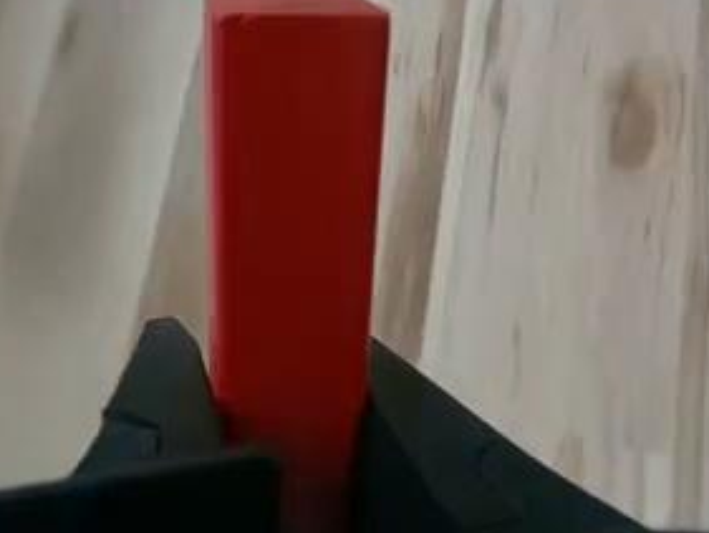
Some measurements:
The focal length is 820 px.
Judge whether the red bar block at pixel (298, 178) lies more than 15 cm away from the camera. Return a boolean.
false

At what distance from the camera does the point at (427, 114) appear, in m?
0.278

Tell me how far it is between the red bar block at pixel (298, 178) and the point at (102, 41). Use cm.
20.8

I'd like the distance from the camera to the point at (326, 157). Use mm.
70

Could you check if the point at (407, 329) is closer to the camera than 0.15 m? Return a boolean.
false

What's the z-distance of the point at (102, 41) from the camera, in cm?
25.3

